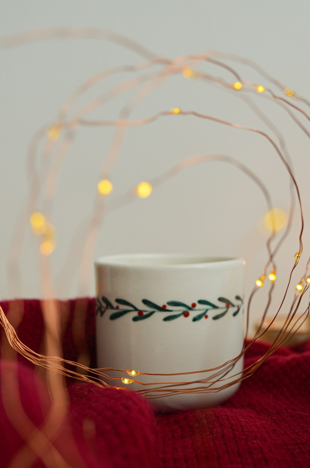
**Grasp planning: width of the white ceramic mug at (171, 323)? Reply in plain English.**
Something like 86 mm.

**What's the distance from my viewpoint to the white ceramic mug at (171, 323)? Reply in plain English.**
I'd estimate 332 mm.

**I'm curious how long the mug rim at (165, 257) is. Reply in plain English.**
Around 88 mm, longest side.

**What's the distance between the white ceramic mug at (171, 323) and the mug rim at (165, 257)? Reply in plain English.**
roughly 84 mm

